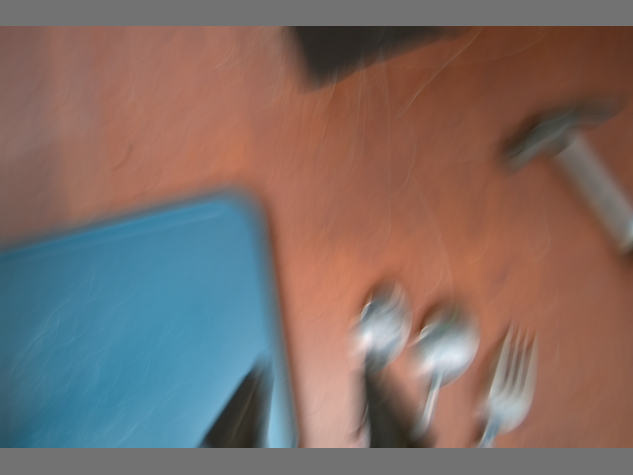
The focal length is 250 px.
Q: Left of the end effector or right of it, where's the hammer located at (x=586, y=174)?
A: Right
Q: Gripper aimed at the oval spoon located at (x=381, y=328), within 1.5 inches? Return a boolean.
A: False
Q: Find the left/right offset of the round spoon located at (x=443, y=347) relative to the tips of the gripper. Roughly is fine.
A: Right: 3 inches
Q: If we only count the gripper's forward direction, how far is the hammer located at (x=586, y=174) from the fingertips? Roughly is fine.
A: About 4 inches
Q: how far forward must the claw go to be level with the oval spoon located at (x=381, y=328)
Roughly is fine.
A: About 3 inches
